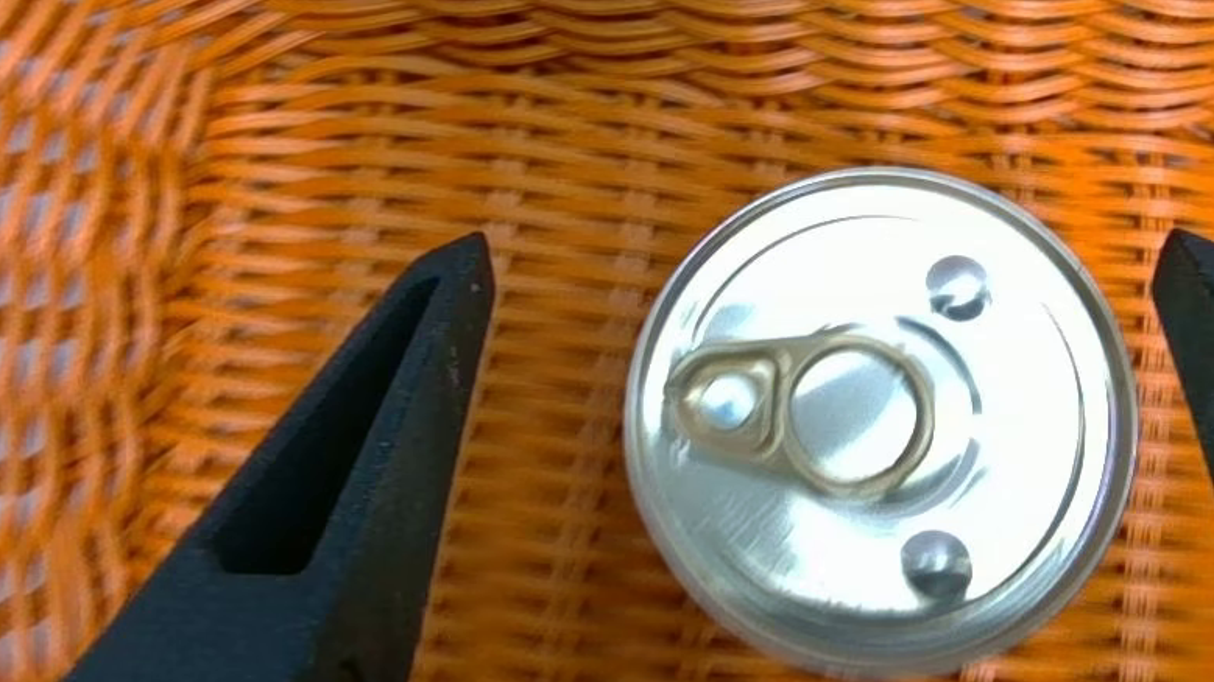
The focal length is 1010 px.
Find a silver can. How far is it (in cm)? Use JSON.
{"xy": [881, 418], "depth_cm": 13.7}
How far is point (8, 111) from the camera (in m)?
0.155
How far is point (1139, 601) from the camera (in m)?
0.170
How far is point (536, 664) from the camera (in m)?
0.172
